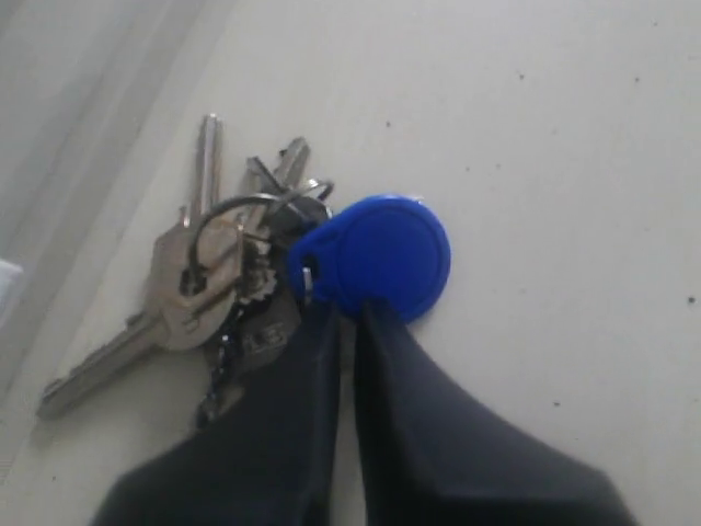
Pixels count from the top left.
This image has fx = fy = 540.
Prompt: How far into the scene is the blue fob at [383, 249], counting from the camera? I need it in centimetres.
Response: 12.4 centimetres

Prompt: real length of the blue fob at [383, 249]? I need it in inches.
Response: 1.4 inches

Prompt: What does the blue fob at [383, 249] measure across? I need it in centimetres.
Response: 2.4 centimetres

